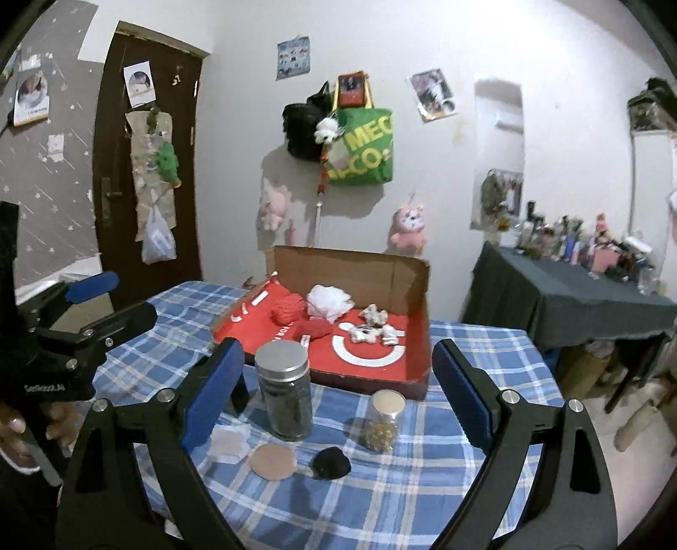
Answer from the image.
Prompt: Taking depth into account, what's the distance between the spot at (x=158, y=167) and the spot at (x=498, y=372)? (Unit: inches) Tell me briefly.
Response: roughly 68.1 in

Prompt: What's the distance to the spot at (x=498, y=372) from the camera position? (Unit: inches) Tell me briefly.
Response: Around 14.8 in.

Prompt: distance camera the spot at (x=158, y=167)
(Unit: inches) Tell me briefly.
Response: 46.3 in, roughly.

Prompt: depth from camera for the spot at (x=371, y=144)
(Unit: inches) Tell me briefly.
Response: Close to 41.8 in.

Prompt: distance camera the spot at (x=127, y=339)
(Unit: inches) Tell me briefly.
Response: Looks like 4.2 in.

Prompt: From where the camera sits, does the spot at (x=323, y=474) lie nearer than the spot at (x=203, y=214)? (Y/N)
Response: Y

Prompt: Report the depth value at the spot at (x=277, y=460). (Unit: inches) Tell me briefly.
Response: Roughly 9.3 in from the viewpoint.

